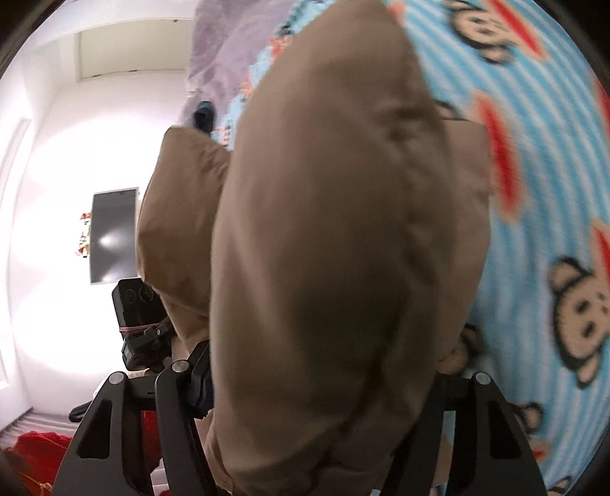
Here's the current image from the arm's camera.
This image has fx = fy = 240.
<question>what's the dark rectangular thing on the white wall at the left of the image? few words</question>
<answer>a dark flat screen</answer>
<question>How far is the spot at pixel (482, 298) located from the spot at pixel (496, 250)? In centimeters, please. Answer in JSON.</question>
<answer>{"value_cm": 3.2}</answer>
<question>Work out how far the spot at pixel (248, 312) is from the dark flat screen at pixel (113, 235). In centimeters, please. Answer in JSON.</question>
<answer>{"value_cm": 186.9}</answer>
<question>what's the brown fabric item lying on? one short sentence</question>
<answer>The brown fabric is on a blue striped cloth with cartoon animal faces.</answer>
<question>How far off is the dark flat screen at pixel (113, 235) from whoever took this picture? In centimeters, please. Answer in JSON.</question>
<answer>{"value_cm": 132.1}</answer>
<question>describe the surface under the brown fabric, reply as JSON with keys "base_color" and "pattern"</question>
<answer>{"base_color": "blue", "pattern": "stripes with cartoon animal faces"}</answer>
